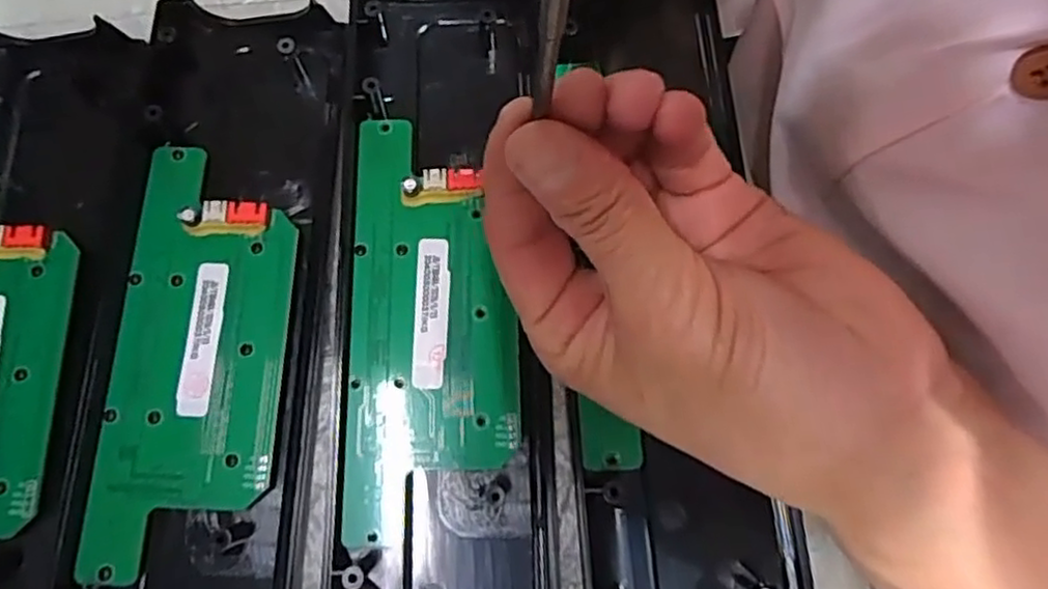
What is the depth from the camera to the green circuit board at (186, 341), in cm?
23.1
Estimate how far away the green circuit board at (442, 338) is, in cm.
23.5
